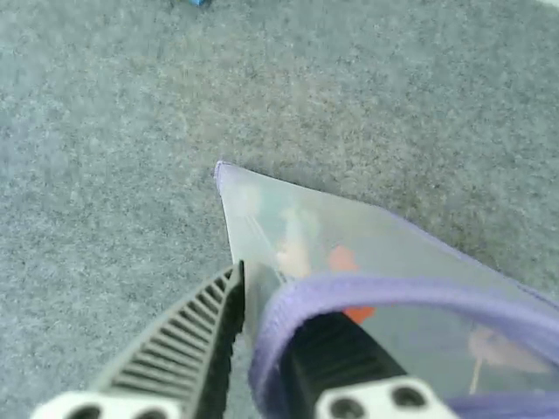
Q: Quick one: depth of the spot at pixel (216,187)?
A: around 30.3 centimetres
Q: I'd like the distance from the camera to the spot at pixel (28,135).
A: around 30.8 centimetres
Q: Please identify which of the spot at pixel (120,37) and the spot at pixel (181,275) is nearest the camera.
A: the spot at pixel (181,275)
